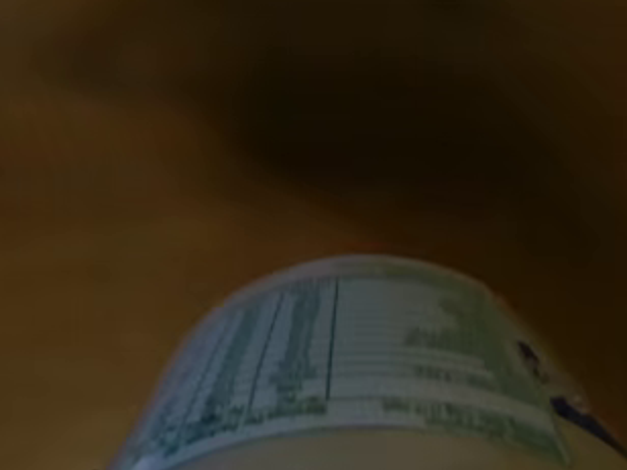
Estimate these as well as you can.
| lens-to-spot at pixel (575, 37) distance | 26.0 centimetres |
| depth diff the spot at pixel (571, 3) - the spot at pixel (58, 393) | 3.9 centimetres |
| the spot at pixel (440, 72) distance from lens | 25.2 centimetres |
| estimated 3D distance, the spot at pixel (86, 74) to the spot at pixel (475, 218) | 14.8 centimetres |
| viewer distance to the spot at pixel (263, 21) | 24.7 centimetres |
